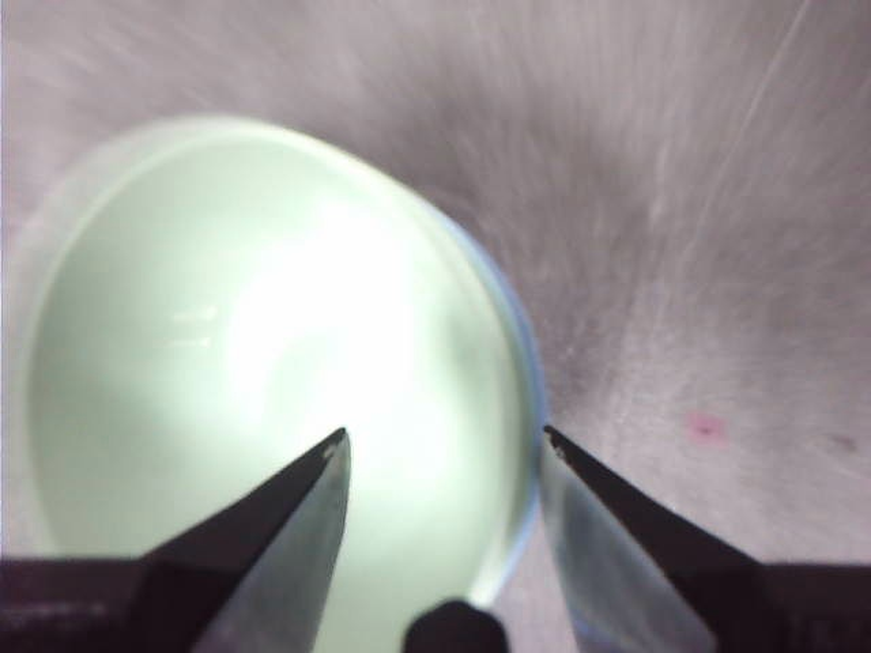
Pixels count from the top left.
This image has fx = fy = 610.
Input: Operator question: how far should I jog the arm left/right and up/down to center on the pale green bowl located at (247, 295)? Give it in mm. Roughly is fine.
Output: left 66 mm / up 8 mm
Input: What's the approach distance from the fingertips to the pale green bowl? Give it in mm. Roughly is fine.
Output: 78 mm
